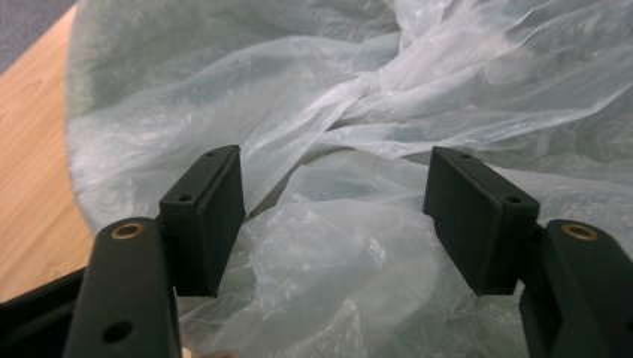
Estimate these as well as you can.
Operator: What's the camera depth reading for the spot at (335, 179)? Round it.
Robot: I'd say 6 inches.
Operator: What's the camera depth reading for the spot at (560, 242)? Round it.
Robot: I'd say 3 inches.
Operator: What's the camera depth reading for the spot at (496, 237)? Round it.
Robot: I'd say 3 inches.
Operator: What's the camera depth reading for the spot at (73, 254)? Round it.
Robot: I'd say 11 inches.
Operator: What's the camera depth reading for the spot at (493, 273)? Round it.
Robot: I'd say 3 inches.
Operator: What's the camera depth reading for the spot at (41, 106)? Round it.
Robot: I'd say 13 inches.
